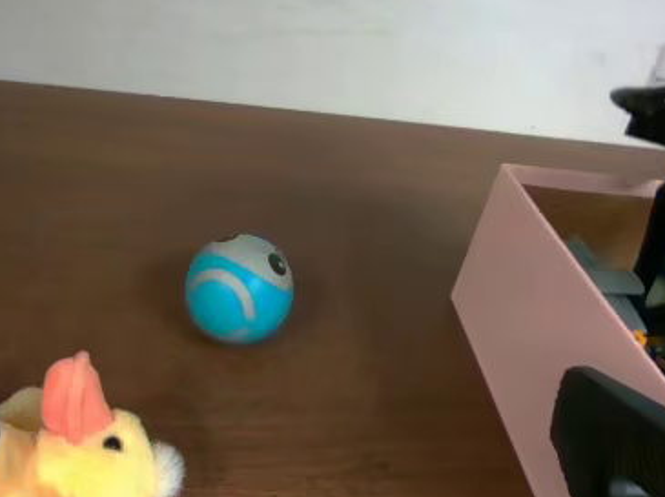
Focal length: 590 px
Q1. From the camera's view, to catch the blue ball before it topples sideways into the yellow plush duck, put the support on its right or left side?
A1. Left

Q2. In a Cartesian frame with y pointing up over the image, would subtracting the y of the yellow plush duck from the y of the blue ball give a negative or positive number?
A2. Positive

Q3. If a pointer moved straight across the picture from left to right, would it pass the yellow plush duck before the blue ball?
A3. Yes

